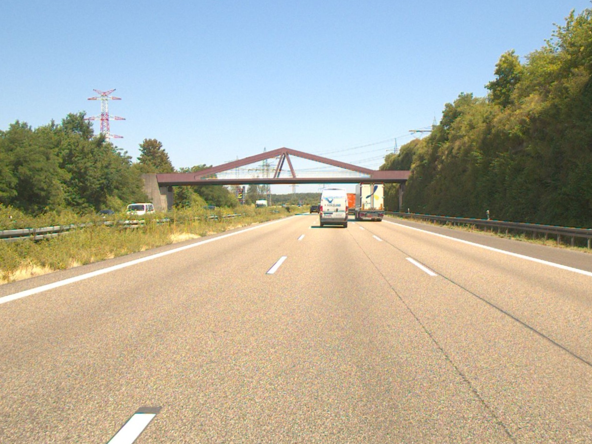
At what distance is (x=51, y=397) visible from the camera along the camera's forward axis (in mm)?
6219

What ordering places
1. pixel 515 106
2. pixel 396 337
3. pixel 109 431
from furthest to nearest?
1. pixel 515 106
2. pixel 396 337
3. pixel 109 431

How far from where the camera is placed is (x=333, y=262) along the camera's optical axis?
67.6ft

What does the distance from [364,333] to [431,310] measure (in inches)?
86.2

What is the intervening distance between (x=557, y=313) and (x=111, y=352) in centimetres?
634

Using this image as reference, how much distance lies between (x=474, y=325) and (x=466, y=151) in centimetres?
6611

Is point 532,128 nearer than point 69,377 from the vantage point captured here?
No

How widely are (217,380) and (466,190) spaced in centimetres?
6584

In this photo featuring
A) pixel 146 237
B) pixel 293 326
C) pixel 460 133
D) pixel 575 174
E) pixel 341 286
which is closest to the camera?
pixel 293 326

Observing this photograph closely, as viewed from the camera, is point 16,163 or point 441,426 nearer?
point 441,426

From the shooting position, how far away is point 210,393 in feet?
20.7

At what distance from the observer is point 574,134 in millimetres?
40119

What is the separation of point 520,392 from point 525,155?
47.6m

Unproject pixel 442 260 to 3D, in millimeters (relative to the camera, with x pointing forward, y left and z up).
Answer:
(21900, -4218, -1060)

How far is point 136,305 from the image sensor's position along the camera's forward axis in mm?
11702

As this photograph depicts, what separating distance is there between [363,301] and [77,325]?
15.0 feet

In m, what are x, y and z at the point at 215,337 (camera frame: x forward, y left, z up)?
(9.02, 0.93, -1.27)

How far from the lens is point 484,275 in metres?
17.2

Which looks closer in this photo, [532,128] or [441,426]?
[441,426]

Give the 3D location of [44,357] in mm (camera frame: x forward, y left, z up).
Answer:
(7895, 2506, -1288)

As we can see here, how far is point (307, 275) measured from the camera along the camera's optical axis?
669 inches

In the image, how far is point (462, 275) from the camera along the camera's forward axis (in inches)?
679

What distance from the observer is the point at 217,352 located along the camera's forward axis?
8122 millimetres
